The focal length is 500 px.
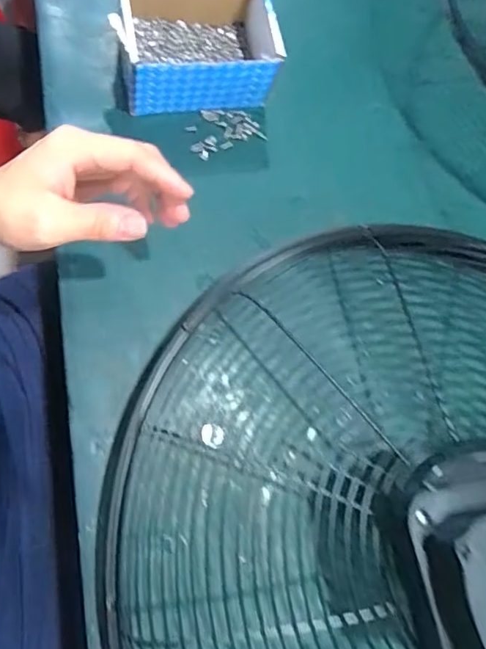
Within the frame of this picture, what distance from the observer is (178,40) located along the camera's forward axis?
1.438 ft

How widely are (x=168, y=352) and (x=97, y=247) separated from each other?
0.102 m

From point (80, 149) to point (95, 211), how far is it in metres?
0.037

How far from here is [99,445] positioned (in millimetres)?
380

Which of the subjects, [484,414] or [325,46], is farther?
[325,46]

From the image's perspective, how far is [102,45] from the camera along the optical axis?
437 mm

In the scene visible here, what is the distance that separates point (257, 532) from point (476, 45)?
18.54 inches

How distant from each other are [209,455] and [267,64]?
0.310 metres

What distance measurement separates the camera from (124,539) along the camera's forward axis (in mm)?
374

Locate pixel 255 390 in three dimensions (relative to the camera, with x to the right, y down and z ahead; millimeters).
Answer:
(5, 46, 416)

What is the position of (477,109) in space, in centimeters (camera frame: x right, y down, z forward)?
(22.2, -21.0, 49.5)

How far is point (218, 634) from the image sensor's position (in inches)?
14.90

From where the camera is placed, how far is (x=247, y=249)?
41.9cm

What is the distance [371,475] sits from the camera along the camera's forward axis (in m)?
0.419

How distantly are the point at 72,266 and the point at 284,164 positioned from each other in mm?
212

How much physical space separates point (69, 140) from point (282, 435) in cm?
26.7

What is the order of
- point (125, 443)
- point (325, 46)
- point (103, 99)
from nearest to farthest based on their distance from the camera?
point (125, 443)
point (103, 99)
point (325, 46)

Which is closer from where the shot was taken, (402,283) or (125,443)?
(125,443)

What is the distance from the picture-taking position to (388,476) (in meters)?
0.418

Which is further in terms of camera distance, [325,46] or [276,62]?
[325,46]

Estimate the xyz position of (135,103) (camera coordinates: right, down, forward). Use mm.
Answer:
(-95, -197, 411)

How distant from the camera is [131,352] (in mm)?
392

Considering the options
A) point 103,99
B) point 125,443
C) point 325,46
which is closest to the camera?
point 125,443
